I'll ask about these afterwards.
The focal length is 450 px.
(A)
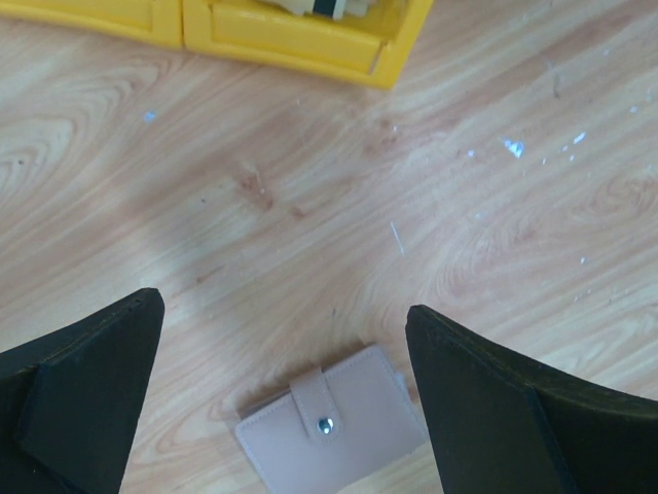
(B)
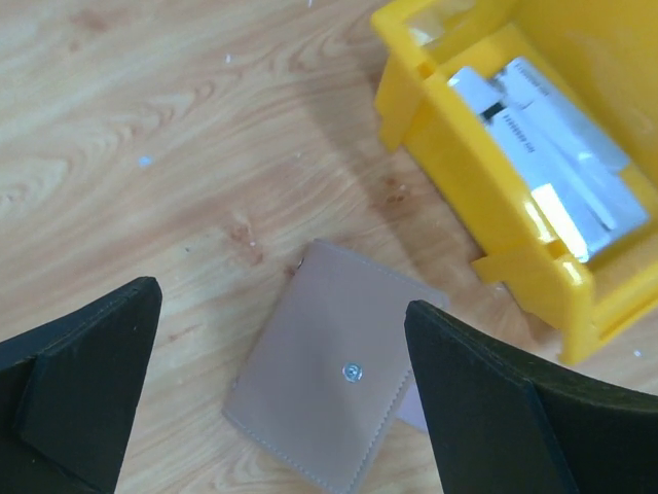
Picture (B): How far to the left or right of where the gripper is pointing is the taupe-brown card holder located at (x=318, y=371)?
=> 20 millimeters right.
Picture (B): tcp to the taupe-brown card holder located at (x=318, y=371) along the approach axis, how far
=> That'd be 12 millimeters.
